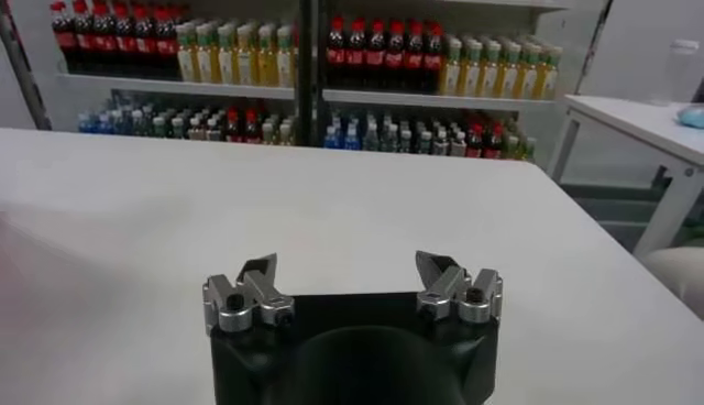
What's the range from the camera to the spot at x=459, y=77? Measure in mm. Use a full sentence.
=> Along the camera's viewing axis, the spot at x=459, y=77 is 1327 millimeters out.
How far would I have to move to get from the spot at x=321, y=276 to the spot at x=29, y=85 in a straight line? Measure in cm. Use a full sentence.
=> In the real scene, the spot at x=321, y=276 and the spot at x=29, y=85 are separated by 145.5 centimeters, point to point.
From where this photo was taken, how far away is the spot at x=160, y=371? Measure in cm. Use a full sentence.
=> The spot at x=160, y=371 appears at a camera distance of 25.2 centimeters.
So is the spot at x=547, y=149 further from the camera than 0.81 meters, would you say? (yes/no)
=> Yes.
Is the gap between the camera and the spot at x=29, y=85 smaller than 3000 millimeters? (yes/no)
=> Yes.
